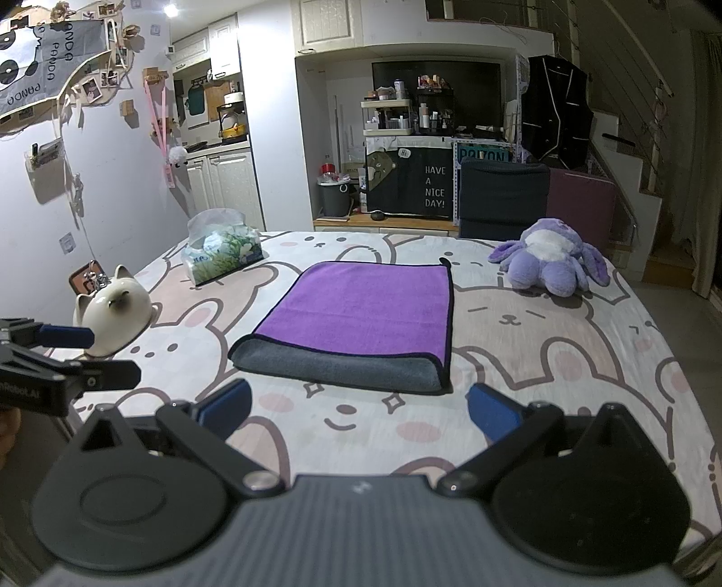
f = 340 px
z offset the spot at column 351, row 59 from the spot at column 412, row 32 = 51 centimeters.
shallower of the spot at column 231, row 295 and the spot at column 428, row 72 = The spot at column 231, row 295.
the spot at column 418, row 175 vs the spot at column 204, row 115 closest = The spot at column 418, row 175.
viewer distance to the spot at column 622, row 368 = 38 centimeters.
distance between the spot at column 204, row 115 and the spot at column 231, row 295 = 298 centimeters.
